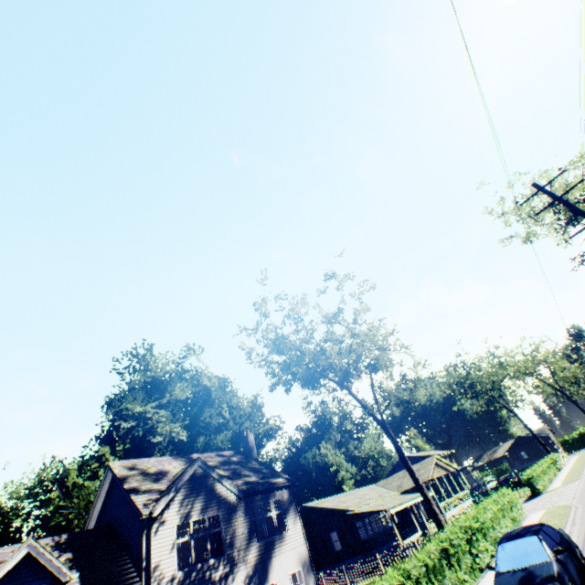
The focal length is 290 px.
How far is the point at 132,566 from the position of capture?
14.7 m

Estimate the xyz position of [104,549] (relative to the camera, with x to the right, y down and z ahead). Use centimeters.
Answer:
(-990, 1357, 1542)

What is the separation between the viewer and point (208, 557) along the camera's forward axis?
15422 mm

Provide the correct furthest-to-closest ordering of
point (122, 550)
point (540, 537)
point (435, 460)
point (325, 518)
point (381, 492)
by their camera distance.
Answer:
point (435, 460) > point (381, 492) > point (325, 518) > point (122, 550) > point (540, 537)

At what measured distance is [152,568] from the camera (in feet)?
44.6

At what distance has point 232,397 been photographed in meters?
55.9

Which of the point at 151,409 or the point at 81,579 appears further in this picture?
the point at 151,409

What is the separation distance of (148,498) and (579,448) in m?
84.1

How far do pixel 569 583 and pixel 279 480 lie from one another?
17382 mm

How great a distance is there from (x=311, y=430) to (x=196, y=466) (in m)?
65.1

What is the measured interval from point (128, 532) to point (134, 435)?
2631 cm

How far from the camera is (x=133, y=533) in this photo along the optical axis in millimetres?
15562

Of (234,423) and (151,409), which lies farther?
(234,423)

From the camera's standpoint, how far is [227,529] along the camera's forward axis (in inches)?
661

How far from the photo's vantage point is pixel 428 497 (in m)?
21.2

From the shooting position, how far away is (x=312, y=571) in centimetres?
1845

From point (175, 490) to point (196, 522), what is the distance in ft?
7.45

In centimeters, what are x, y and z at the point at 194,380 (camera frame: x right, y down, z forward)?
(-1957, 1757, 5825)

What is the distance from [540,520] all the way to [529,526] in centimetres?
1254

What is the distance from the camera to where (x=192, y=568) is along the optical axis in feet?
47.8

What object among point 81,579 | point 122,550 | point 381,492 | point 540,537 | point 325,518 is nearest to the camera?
point 540,537

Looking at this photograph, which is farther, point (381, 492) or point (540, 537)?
point (381, 492)

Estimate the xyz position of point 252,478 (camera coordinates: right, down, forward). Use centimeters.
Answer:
(-285, 1334, 2098)
